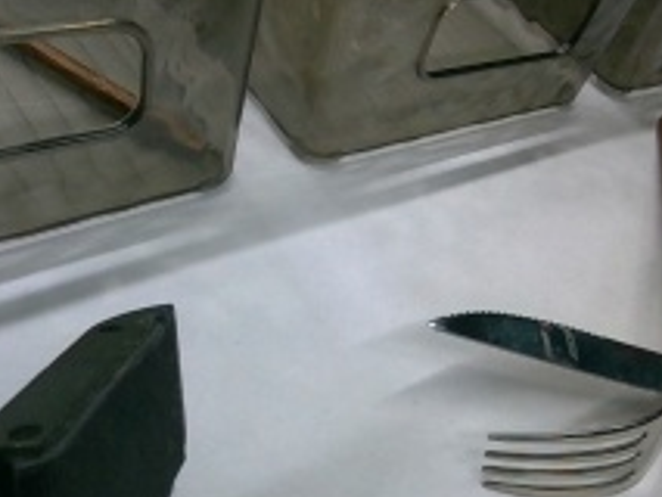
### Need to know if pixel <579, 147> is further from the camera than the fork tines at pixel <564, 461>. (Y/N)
Y

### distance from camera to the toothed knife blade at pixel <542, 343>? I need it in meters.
0.179

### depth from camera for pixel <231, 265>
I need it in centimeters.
19.8

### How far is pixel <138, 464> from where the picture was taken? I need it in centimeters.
8.2

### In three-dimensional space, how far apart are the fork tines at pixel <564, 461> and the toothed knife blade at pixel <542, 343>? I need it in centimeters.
3.3

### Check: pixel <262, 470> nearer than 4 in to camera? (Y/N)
N

